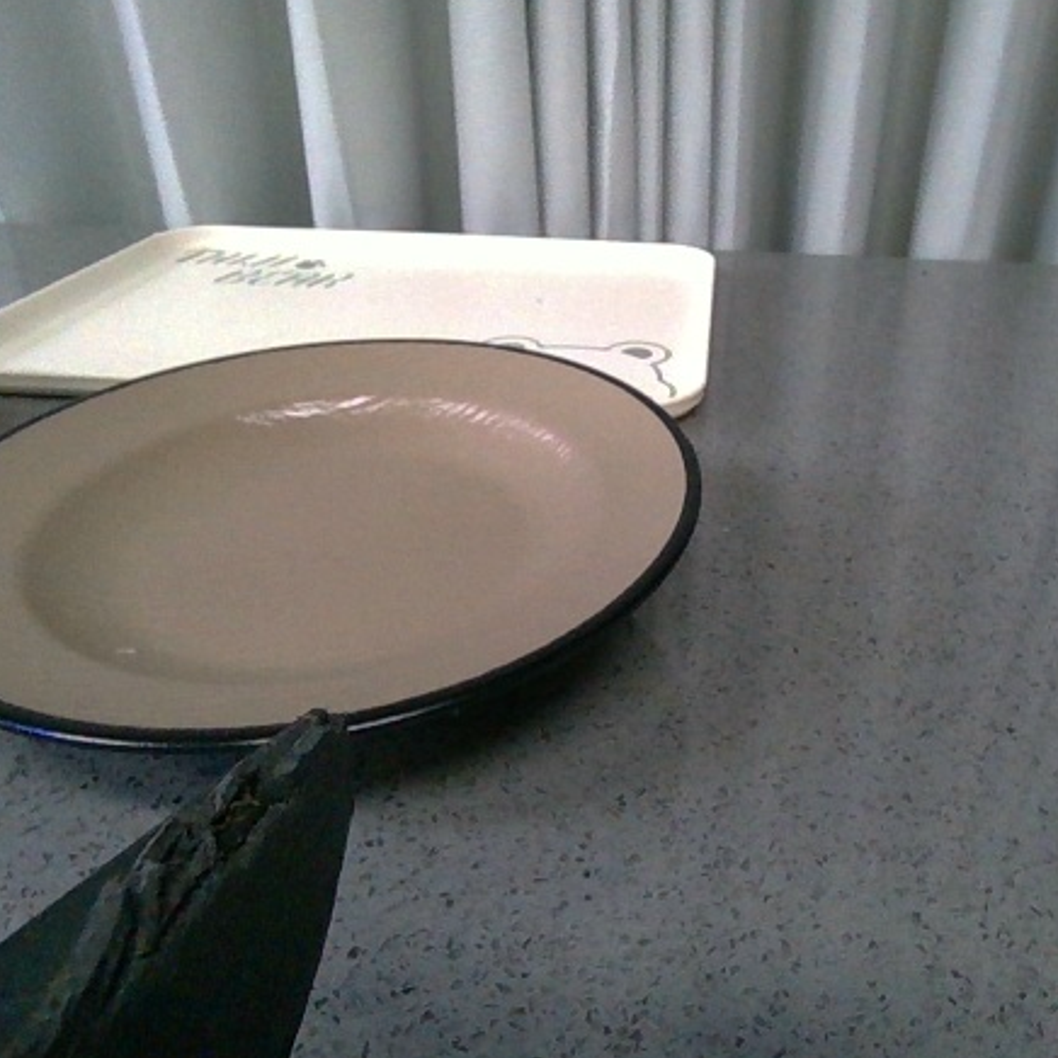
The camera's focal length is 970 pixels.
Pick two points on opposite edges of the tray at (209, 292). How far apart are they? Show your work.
Physical size ≈ 39.3 cm
Opposite edges: (5, 306), (710, 327)
Size in pixels = sqrt((710 - 5)^2 + (327 - 306)^2) = 705 px
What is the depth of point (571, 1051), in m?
0.188
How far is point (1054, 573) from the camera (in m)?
0.345
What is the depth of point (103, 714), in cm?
20.2
